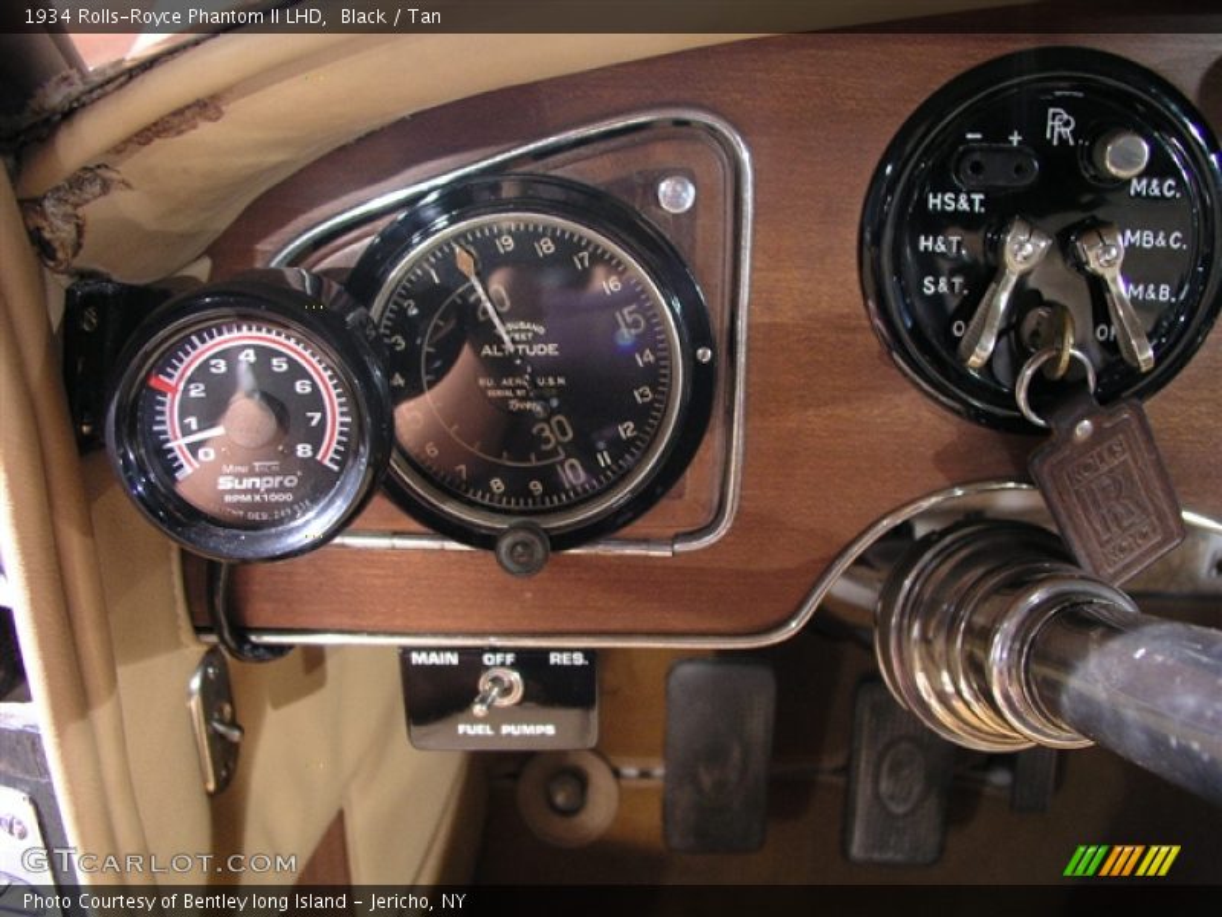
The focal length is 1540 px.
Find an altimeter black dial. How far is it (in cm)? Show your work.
Position in the image: (536, 358)
Edges: (469, 184), (601, 529)
Apparent size = sqrt((601 - 469)^2 + (529 - 184)^2) = 369 px
Real size ≈ 9.7 cm
Depth = focal length * real size / apparent size = 1540 * 9.7 / 369 = 40.5 cm
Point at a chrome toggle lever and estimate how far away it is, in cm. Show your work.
Position in the image: (1002, 289)
Edges: (967, 366), (1031, 225)
Apparent size = sqrt((1031 - 967)^2 + (366 - 225)^2) = 155 px
Real size ≈ 3.9 cm
Depth = focal length * real size / apparent size = 1540 * 3.9 / 155 = 38.7 cm
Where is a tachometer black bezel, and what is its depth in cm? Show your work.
Position in the image: (323, 333)
Edges: (176, 541), (335, 285)
Apparent size = sqrt((335 - 176)^2 + (541 - 285)^2) = 301 px
Real size ≈ 7.1 cm
Depth = focal length * real size / apparent size = 1540 * 7.1 / 301 = 36.3 cm
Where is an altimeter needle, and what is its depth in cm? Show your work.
Position in the image: (481, 292)
Edges: (455, 245), (512, 352)
Apparent size = sqrt((512 - 455)^2 + (352 - 245)^2) = 121 px
Real size ≈ 3.1 cm
Depth = focal length * real size / apparent size = 1540 * 3.1 / 121 = 39.5 cm
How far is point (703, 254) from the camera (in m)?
0.402
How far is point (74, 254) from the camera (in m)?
0.362
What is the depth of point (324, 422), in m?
0.372
